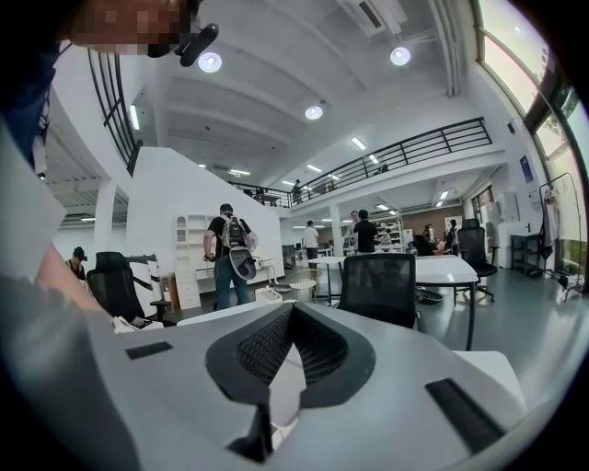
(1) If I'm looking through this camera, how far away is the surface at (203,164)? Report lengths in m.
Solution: 5.320m.
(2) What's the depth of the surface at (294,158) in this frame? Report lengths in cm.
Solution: 571.3cm.
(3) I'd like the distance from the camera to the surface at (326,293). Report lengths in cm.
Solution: 254.8cm.
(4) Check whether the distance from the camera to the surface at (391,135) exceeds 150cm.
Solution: Yes.
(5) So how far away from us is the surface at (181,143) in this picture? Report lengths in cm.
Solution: 399.4cm.
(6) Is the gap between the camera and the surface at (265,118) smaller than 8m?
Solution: Yes.
